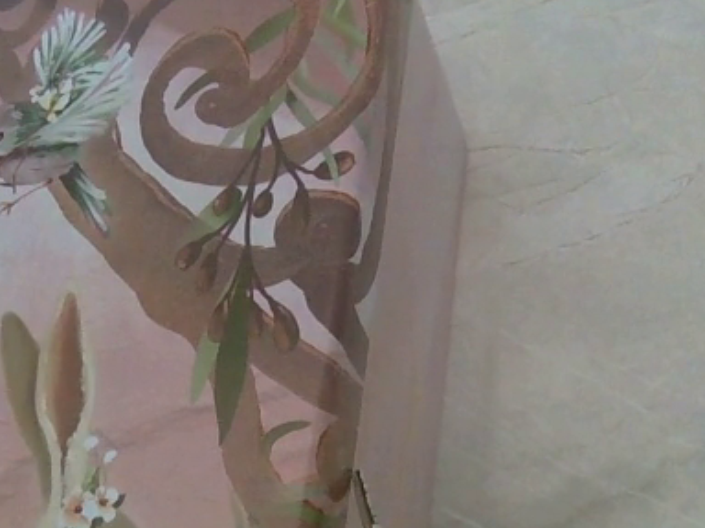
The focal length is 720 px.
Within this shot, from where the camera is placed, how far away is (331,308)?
0.10 meters

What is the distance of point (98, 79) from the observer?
0.13 metres

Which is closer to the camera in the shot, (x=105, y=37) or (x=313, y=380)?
(x=313, y=380)

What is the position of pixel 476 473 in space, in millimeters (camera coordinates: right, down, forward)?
(30, 51, 170)

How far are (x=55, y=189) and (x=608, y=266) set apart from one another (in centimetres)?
12.5

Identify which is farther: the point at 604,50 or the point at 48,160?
the point at 604,50

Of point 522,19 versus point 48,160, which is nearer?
point 48,160

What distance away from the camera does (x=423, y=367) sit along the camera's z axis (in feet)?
0.50

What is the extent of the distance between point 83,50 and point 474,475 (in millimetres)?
123

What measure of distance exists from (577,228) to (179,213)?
0.11 meters

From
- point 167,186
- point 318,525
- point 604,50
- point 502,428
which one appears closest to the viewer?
point 318,525

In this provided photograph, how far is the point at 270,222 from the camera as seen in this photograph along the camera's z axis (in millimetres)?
110

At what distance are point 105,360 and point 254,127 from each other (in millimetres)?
43

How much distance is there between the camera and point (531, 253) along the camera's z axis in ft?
0.60

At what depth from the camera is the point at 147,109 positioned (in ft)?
0.40

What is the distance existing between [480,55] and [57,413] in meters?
0.15

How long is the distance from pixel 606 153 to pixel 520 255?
35 mm

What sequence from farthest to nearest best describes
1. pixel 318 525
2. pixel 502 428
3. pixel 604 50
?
1. pixel 604 50
2. pixel 502 428
3. pixel 318 525

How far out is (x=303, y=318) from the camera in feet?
0.34

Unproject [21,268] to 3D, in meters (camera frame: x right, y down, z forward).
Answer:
(-0.054, 0.001, 0.120)

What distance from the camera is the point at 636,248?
176 millimetres

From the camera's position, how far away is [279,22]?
12.1 cm

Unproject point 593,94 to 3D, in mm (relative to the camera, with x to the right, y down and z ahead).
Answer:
(64, -45, 192)
